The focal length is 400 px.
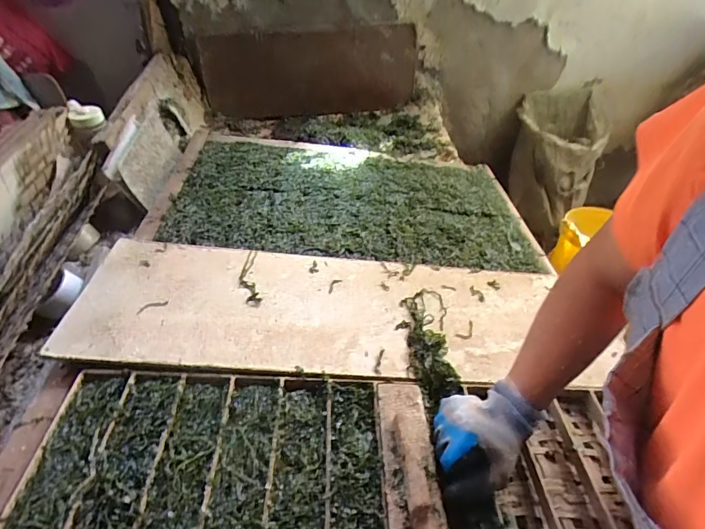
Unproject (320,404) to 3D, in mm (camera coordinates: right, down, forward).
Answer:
(-40, 172, 496)

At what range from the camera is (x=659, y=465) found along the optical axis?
0.800ft

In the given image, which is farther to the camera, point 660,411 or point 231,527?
point 231,527

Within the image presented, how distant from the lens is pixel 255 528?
1.262ft

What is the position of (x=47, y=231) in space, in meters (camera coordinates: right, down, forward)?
(-0.483, -0.053, 0.638)

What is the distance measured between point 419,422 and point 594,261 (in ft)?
0.855

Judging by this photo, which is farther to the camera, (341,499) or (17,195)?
(17,195)

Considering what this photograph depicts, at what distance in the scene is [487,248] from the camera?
0.800 meters

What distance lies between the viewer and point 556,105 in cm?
168.8

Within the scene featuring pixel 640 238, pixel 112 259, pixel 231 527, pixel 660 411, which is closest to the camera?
pixel 660 411

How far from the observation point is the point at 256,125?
1517mm

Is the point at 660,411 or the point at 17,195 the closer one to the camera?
the point at 660,411

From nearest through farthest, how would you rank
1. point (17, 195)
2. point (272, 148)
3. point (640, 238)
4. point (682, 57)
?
point (640, 238)
point (17, 195)
point (272, 148)
point (682, 57)

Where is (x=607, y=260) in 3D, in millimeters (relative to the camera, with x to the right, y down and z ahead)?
(248, -4, 393)

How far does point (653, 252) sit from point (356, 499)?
0.352m

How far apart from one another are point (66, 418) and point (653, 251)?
1.908 feet

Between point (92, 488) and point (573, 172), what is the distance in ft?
5.575

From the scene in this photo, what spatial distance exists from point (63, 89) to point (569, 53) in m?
1.788

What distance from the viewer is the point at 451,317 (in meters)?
0.629

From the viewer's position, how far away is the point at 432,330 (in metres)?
0.594

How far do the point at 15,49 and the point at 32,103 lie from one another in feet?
0.491

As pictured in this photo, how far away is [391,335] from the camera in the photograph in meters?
0.584

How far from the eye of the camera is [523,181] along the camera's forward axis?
1712 millimetres
